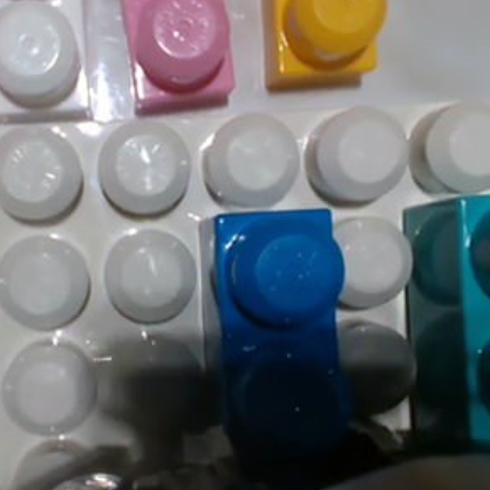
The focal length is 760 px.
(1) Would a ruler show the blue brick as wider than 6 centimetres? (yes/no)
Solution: no
